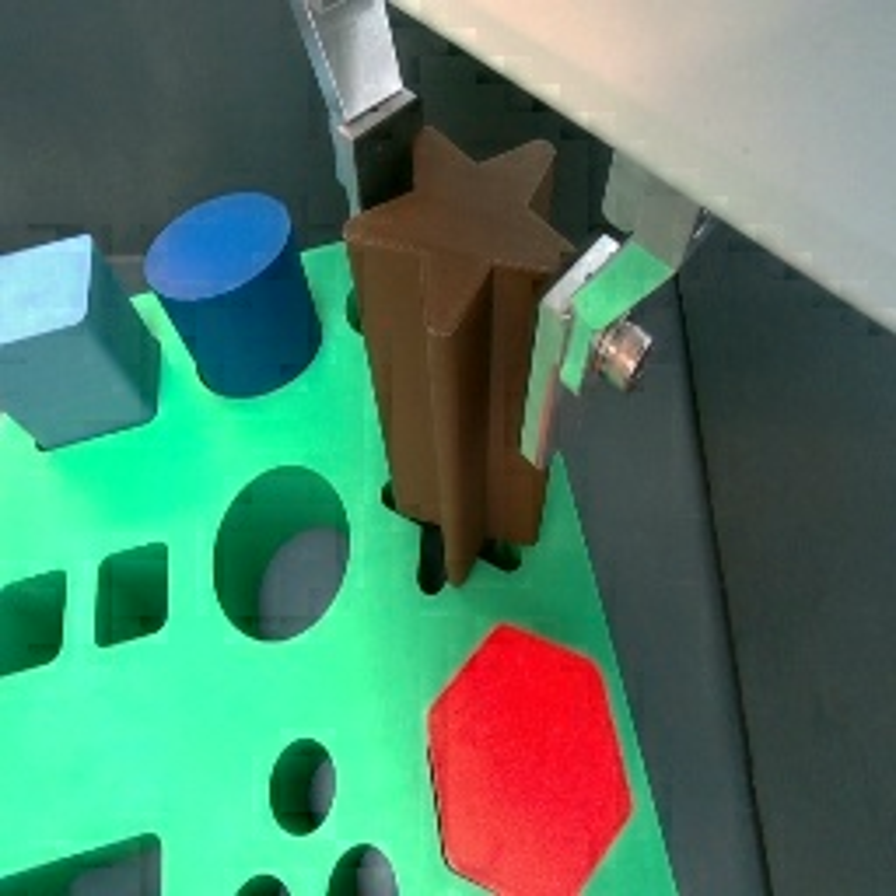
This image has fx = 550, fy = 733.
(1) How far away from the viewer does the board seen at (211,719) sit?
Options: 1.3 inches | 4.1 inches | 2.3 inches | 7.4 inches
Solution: 7.4 inches
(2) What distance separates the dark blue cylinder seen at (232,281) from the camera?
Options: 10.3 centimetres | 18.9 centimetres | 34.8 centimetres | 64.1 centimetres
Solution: 18.9 centimetres
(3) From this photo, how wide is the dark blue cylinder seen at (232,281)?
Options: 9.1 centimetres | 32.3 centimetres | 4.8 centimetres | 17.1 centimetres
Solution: 4.8 centimetres
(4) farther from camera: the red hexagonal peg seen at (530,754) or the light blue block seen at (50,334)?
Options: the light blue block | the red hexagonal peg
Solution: the light blue block
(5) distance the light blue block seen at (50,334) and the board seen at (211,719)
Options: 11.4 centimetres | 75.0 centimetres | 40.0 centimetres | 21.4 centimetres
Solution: 11.4 centimetres
